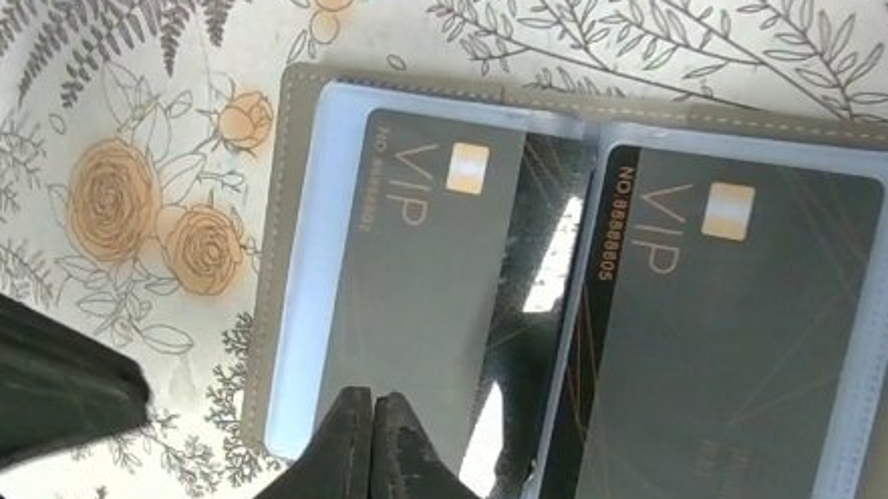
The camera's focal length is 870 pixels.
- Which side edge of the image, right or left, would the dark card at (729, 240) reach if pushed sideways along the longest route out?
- left
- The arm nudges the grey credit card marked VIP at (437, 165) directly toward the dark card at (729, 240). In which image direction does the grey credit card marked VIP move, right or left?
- right
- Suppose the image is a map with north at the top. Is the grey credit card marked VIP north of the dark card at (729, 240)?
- yes
